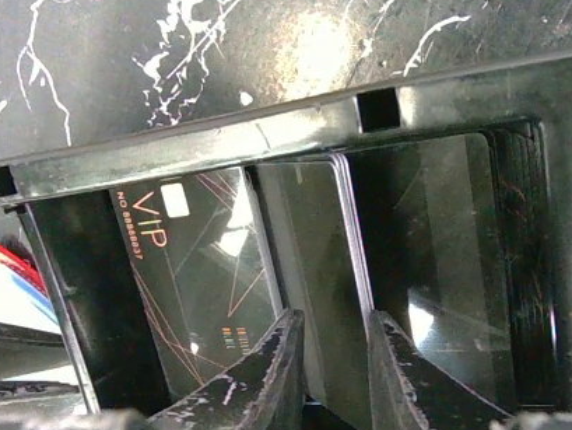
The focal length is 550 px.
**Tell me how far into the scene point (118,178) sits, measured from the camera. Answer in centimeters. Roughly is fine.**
13 centimeters

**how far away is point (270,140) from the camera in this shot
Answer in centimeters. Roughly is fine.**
12 centimeters

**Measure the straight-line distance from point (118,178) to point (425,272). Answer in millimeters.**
92 millimeters

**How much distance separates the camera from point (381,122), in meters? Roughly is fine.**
0.11 meters

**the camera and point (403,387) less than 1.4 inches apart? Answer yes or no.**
no

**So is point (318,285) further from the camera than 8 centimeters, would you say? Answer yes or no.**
yes

